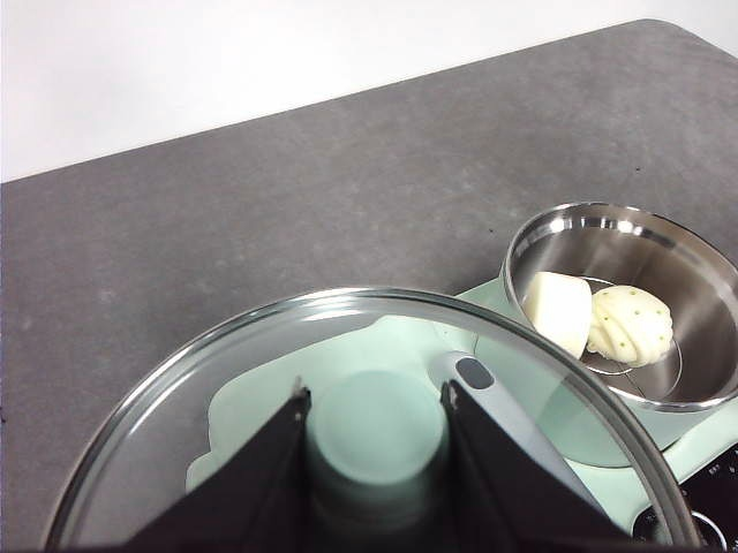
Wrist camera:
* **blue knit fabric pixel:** Not in this picture
* **the ridged bun depth (from camera):** 34.5 cm
* **smooth bun in frame:** Yep
